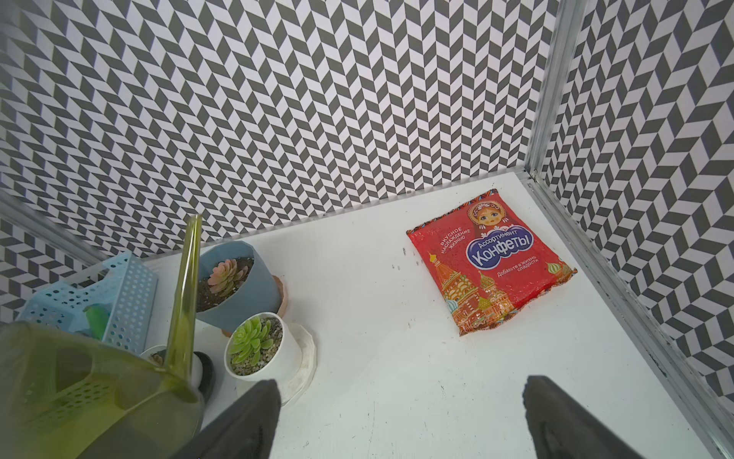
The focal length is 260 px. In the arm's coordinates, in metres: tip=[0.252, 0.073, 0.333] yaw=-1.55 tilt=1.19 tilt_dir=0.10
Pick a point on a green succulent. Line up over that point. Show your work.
Green succulent: pixel (253, 345)
Where the gripper would land: (435, 455)
Offset right in the image ≈ -0.245 m
Offset up in the image ≈ 0.111 m
Image right, in the arm's axes = (cos(yaw), sin(yaw)) = (cos(-1.55), sin(-1.55)) = (0.021, -1.000)
Image up, in the arm's axes = (-sin(yaw), cos(yaw)) = (1.000, 0.021)
Move = offset right * image right + offset up * image up = -0.245 * (0.021, -1.000) + 0.111 * (1.000, 0.021) = (0.106, 0.247) m
New position = tip + move = (0.252, 0.073) + (0.106, 0.247) = (0.358, 0.320) m
Length of the move = sqrt(0.106^2 + 0.247^2) = 0.269 m
Lined up to begin with (within 0.02 m)? 0.269 >= 0.02, so no
